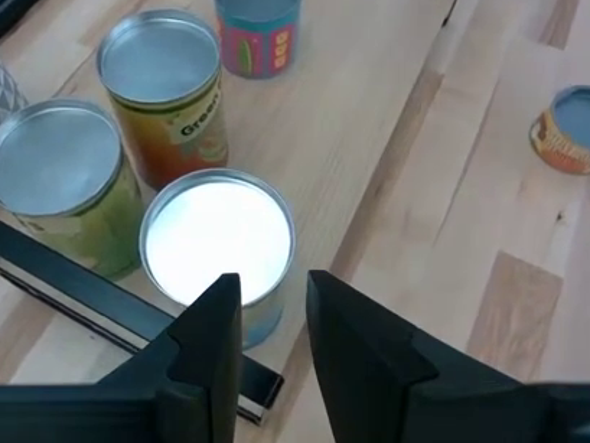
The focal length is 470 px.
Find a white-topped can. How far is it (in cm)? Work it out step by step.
Position in the image: (217, 227)
Endpoints: (154, 198), (281, 282)
Span in the image = √((281 − 154)² + (282 − 198)²) = 152 px
Actual span ≈ 6.8 cm
Depth = focal length × actual span / span in the image = 470 × 6.8 / 152 = 21.0 cm
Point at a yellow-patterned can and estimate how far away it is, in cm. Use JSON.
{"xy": [586, 132], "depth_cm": 35.9}
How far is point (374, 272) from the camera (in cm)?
34.4
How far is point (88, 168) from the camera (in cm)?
22.7
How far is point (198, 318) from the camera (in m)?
0.08
